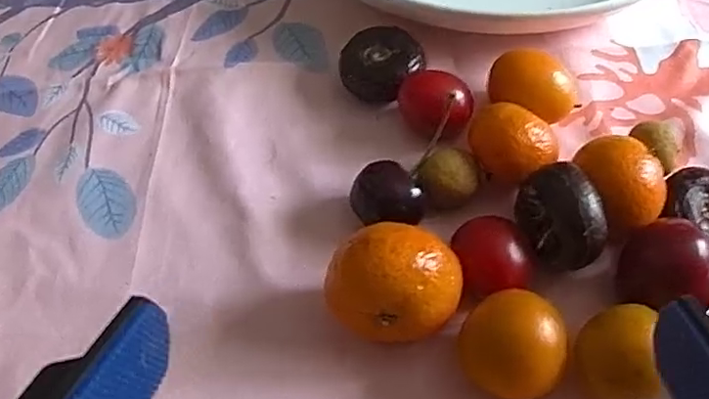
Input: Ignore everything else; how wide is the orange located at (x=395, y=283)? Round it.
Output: 0.04 m
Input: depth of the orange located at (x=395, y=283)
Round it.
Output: 0.18 m
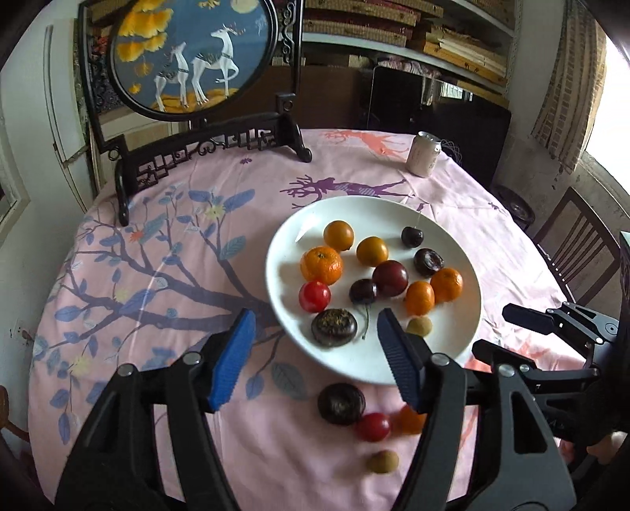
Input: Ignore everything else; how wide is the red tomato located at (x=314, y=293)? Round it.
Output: 0.03 m
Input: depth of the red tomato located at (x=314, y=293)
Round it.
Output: 0.22 m
